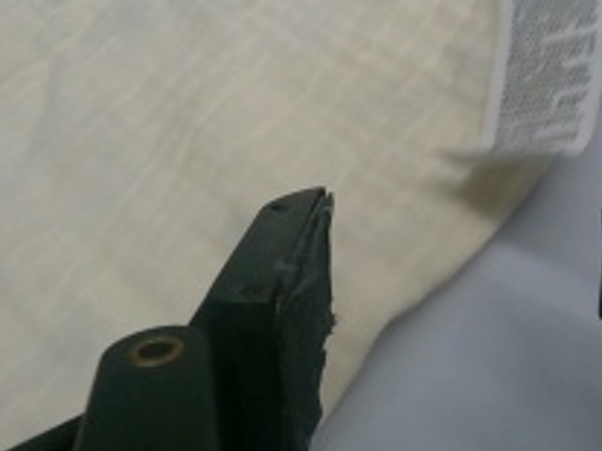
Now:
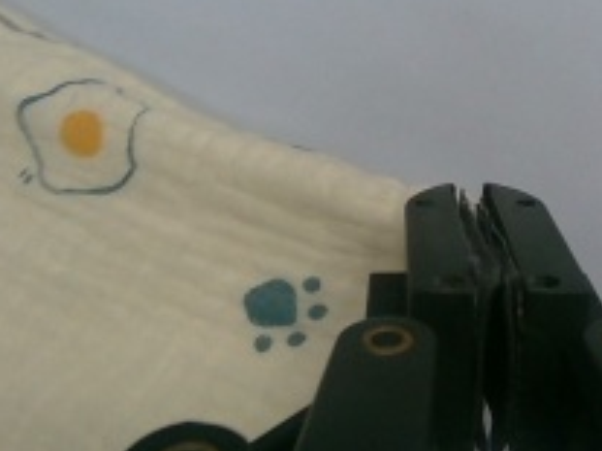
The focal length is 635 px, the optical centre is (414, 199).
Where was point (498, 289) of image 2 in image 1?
on the gripper
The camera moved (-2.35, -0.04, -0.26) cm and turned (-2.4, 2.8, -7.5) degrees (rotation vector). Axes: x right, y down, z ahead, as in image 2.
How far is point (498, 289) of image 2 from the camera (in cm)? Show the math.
Same point in image 1: it moves with the camera, so can't triangulate
Depth ≈ 8.4 cm
